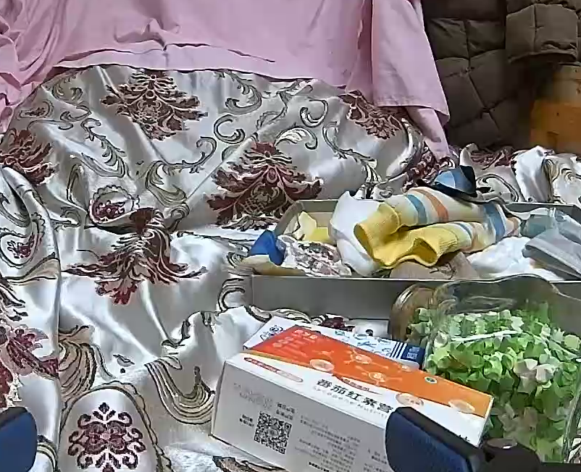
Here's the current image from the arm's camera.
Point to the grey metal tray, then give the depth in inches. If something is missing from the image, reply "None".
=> <326, 296>, 16.5 inches
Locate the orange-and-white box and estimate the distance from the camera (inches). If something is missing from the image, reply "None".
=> <350, 406>, 9.1 inches
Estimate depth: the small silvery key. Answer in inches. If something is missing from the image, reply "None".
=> None
